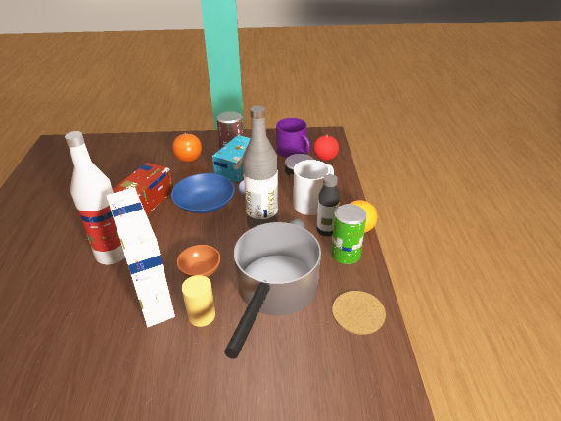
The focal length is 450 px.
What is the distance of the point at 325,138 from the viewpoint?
4.153ft

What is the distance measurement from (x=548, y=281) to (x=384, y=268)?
5.093 ft

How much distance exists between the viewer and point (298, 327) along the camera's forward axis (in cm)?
84.8

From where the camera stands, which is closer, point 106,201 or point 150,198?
point 106,201

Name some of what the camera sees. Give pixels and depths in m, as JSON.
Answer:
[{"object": "mug", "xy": [292, 140], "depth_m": 1.273}, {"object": "bowl", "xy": [203, 193], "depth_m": 1.172}, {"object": "can", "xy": [229, 126], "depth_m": 1.264}]

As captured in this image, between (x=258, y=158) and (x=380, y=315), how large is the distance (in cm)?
39.8

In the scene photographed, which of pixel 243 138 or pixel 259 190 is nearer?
pixel 259 190

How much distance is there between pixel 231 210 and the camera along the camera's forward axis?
1.124m

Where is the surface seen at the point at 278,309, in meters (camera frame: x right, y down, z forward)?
(-0.004, 0.190, 0.857)

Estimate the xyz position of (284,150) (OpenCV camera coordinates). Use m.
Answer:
(0.011, -0.176, 1.300)

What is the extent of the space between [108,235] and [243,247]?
0.285 meters

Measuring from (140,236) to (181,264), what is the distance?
219mm

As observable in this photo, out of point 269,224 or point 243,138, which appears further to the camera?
point 243,138

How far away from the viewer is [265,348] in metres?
0.814

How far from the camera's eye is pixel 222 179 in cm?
117.1

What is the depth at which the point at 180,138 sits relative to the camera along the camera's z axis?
49.51 inches

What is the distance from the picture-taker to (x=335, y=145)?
1263 millimetres

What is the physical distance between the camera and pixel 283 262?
97.4cm
